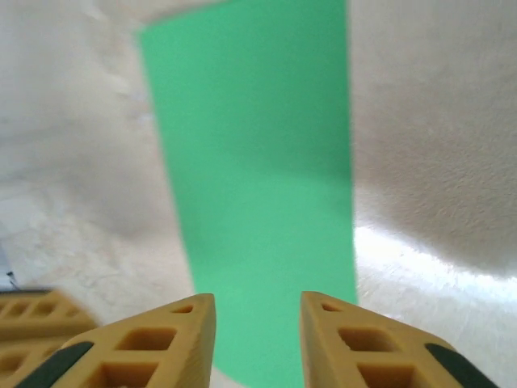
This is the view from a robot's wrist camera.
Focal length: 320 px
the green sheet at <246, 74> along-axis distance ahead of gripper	59 mm
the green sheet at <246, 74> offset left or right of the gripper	left 5 mm
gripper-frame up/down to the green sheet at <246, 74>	up 58 mm
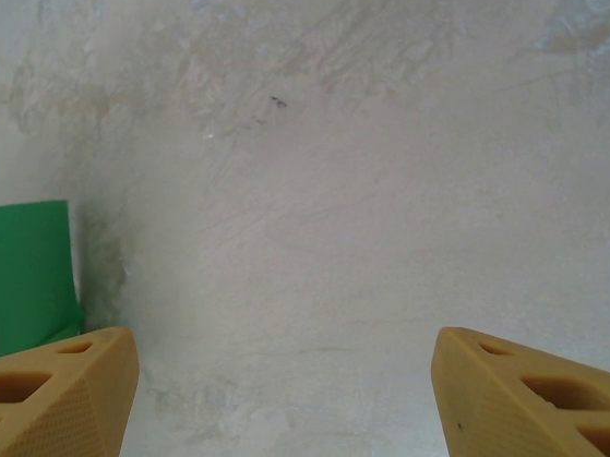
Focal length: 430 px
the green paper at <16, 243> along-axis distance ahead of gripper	177 mm
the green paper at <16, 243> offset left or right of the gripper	left 187 mm
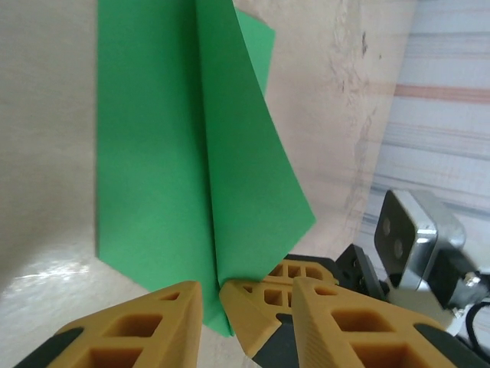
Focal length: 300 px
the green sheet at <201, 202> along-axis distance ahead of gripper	61 mm
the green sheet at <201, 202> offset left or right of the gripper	left 21 mm
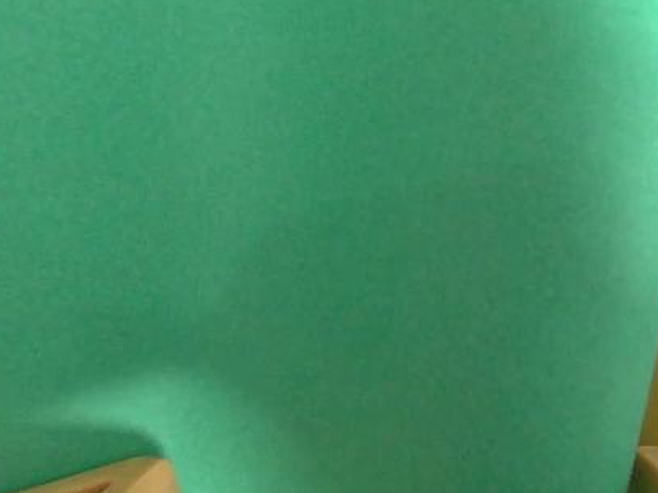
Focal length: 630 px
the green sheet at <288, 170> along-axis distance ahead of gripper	5 mm
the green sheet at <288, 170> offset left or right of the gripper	left 13 mm
